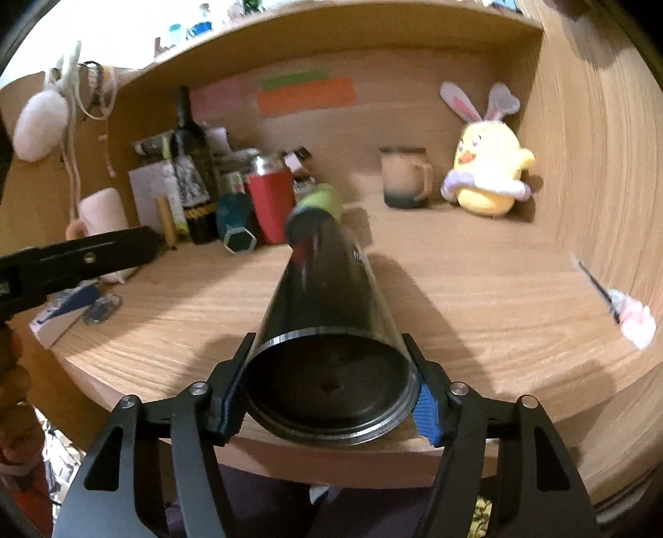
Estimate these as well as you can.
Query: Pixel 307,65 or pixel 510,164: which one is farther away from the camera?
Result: Pixel 307,65 lies farther out.
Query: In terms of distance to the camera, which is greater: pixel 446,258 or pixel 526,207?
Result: Pixel 526,207 is the more distant one.
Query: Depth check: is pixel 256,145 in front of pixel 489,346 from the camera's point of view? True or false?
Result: False
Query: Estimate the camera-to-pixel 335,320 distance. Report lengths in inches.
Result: 3.0 inches.
